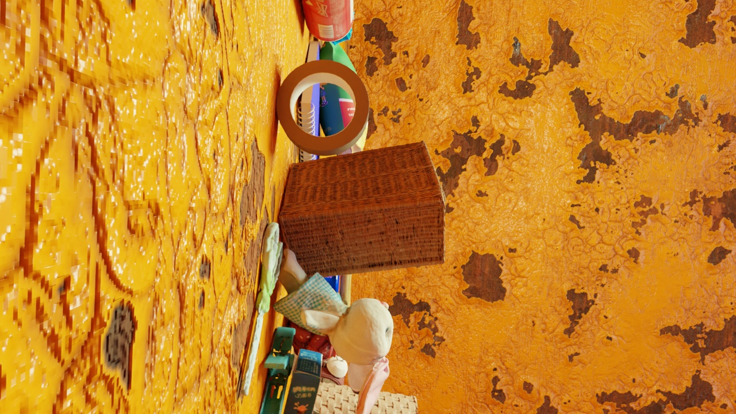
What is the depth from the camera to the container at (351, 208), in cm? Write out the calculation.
Edges: (279, 210), (444, 210)
True size across the line of sight: about 20.5 cm
Size in the image = 444 - 279 = 165 px
Focal length: about 530 px
Depth = focal length * true size / size in the image = 530 * 20.5 / 165 = 65.8 cm
